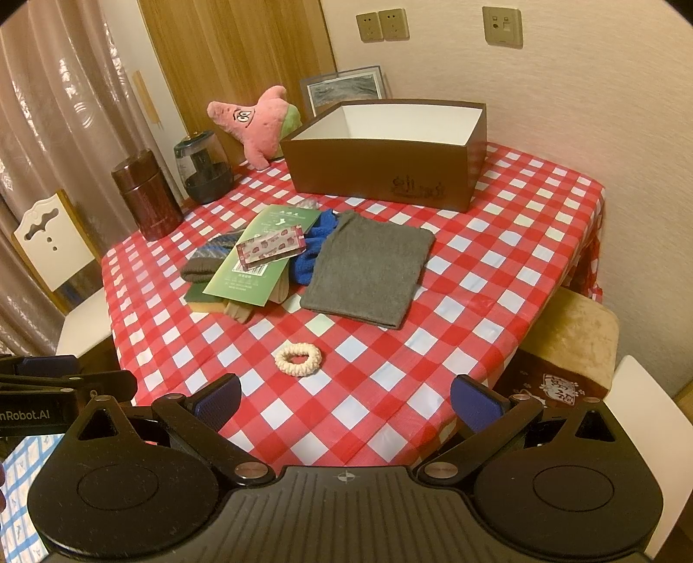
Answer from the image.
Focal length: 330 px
If a loop walks image rows from top to bottom, which of the small pink packet at <271, 249> or the pink plush at <256, 126> does it hit first? Format: JSON
=> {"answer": "the pink plush"}
Pulled directly away from the camera, would the cream scrunchie at <298, 357> lead the way ahead of the pink plush at <256, 126>? Format: JSON
=> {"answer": "no"}
